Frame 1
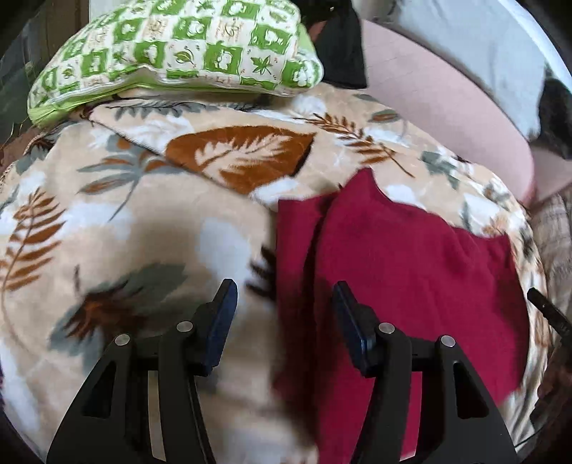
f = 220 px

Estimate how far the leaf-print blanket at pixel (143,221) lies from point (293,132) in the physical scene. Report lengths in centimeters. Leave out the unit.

19.0

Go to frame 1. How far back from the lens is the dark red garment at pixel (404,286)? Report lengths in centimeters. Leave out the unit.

14.6

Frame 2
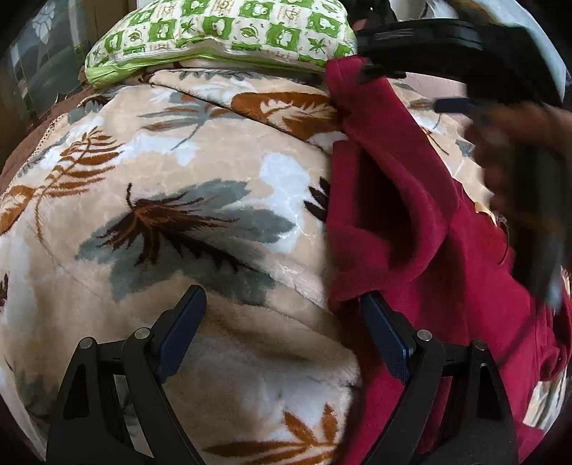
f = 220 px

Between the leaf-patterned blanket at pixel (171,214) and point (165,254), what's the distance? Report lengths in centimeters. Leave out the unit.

2.8

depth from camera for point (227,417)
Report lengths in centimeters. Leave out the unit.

8.6

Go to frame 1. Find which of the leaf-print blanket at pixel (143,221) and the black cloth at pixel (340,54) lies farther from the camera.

black cloth

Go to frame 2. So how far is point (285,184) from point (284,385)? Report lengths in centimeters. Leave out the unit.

14.3

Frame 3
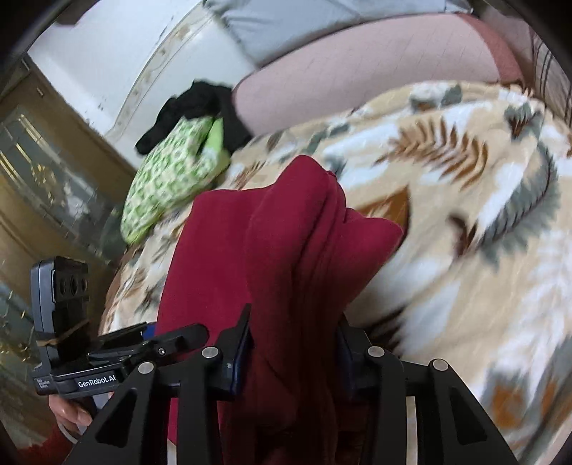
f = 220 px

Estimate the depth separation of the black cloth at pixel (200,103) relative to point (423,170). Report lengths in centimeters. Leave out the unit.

26.3

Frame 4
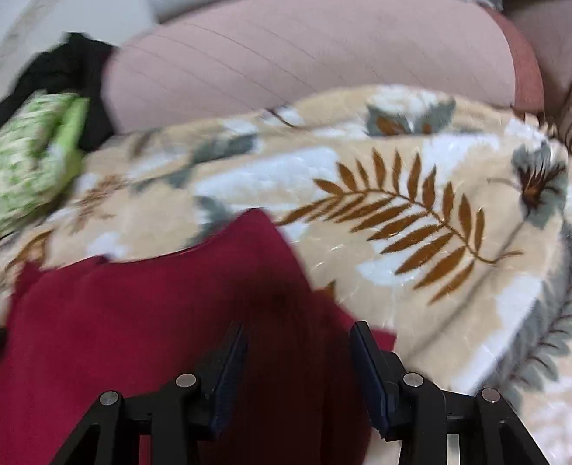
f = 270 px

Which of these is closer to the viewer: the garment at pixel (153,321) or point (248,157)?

garment at pixel (153,321)

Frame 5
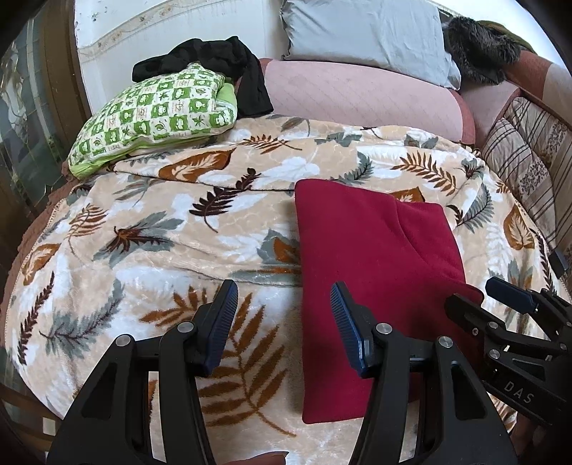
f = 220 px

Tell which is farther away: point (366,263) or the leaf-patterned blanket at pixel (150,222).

leaf-patterned blanket at pixel (150,222)

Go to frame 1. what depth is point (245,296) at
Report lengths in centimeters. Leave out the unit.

15.2

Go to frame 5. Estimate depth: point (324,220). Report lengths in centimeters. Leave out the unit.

22.8

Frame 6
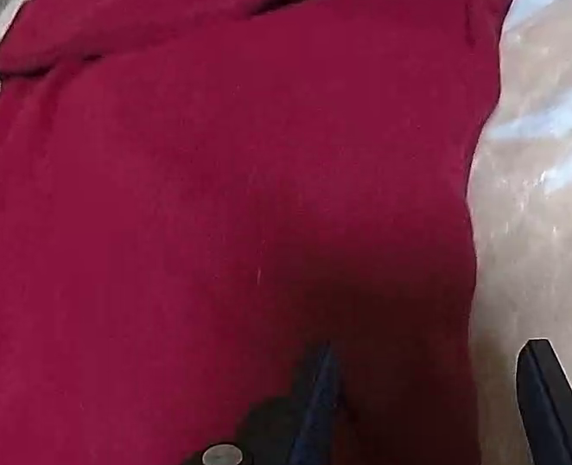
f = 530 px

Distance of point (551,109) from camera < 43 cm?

Yes

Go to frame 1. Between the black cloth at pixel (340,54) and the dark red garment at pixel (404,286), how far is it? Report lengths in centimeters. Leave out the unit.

36.0

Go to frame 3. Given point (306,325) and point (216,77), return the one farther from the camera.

point (216,77)

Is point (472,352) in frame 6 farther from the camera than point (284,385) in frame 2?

Yes

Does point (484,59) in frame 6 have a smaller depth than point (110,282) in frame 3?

Yes

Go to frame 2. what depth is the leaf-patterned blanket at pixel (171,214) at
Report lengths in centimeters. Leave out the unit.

13.9

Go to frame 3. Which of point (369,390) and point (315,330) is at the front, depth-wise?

point (369,390)

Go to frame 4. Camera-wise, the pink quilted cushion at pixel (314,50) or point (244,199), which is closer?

point (244,199)

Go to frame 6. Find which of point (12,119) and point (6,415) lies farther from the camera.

point (12,119)

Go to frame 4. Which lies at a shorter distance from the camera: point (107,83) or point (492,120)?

point (492,120)

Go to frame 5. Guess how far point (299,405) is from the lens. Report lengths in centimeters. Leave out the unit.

14.8

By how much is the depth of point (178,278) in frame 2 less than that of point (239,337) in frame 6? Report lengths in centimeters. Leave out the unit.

5.1

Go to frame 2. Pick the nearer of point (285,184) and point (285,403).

point (285,403)

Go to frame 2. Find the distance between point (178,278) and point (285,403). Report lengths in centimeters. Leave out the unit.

9.7

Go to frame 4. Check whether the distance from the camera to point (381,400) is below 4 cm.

No

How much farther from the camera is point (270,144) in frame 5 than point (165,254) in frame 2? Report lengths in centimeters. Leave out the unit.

31.1

